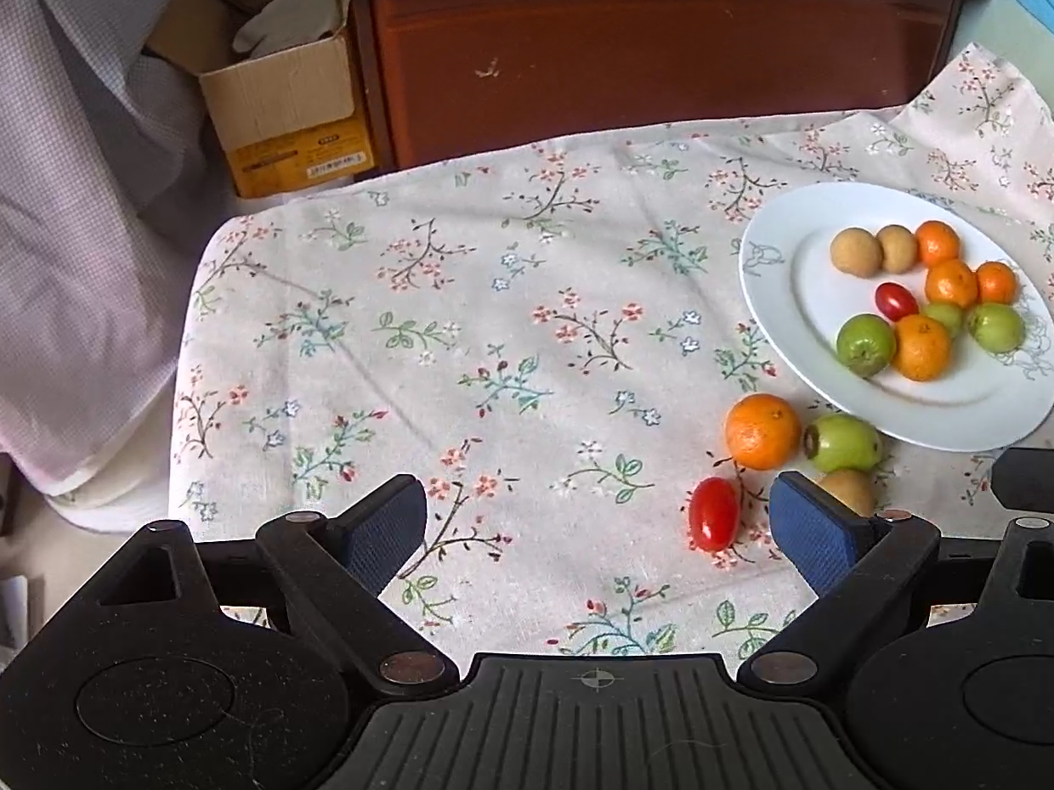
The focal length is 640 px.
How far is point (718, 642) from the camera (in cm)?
21.6
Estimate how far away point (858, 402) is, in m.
0.272
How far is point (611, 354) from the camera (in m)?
0.307
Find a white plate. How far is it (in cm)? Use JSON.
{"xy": [988, 401], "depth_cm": 28.3}
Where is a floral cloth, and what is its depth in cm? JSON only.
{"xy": [529, 328], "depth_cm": 31.7}
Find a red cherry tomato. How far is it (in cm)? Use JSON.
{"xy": [714, 508], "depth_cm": 23.9}
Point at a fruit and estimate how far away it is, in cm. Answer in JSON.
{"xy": [761, 424], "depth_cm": 25.5}
